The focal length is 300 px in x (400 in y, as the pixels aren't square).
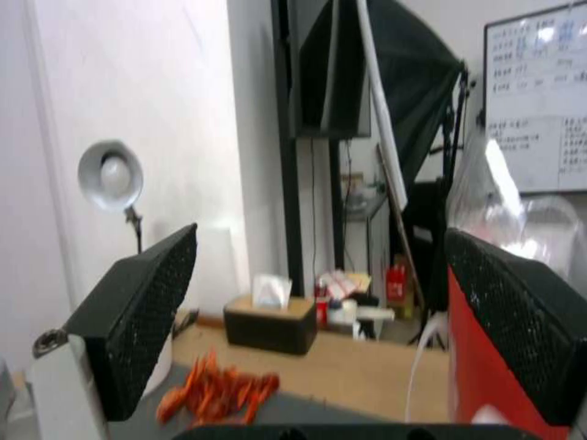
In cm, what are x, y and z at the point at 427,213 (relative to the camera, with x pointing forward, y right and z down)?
(244.4, 110.2, -4.9)

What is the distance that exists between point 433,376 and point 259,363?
38.8 centimetres

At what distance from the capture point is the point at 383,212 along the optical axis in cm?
225.8

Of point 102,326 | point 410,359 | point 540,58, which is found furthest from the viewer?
point 540,58

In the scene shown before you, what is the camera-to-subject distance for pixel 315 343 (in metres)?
0.768

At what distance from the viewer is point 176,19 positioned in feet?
2.774

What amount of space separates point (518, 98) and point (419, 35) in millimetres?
1312

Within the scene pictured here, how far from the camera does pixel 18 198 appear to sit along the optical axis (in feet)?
3.451

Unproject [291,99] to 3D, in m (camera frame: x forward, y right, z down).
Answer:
(0.839, -0.007, -0.260)

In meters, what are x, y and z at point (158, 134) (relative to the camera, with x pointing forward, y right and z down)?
(0.927, -0.426, -0.206)

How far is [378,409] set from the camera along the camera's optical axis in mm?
551

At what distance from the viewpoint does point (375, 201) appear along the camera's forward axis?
2050 millimetres

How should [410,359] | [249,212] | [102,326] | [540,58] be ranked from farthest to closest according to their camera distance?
1. [540,58]
2. [249,212]
3. [410,359]
4. [102,326]

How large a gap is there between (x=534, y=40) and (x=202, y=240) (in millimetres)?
2279

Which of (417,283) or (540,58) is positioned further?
(417,283)

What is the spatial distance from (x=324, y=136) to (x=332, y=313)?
1.652 ft

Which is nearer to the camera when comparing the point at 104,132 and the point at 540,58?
the point at 104,132

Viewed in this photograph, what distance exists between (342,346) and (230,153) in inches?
19.53

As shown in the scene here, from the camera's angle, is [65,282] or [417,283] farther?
[417,283]

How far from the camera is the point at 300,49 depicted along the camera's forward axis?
0.834 m

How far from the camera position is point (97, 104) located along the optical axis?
100.9 centimetres

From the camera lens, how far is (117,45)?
0.940m

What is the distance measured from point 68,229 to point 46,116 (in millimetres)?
329
